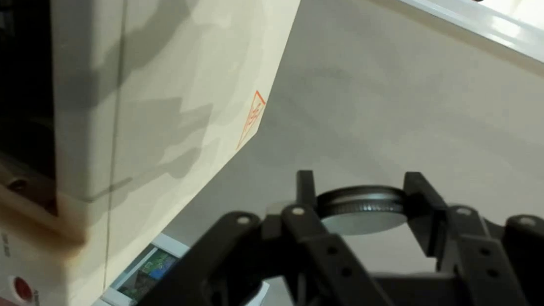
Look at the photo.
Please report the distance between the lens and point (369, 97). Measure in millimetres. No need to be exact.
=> 1444 mm.
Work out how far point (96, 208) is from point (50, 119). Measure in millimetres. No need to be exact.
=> 78 mm.
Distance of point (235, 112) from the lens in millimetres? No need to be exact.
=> 245 mm.
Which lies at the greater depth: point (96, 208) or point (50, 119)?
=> Point (50, 119).
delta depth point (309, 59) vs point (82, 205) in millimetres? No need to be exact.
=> 1344 mm.
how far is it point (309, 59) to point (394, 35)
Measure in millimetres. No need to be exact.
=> 344 mm.
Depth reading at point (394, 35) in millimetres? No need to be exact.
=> 1361 mm.
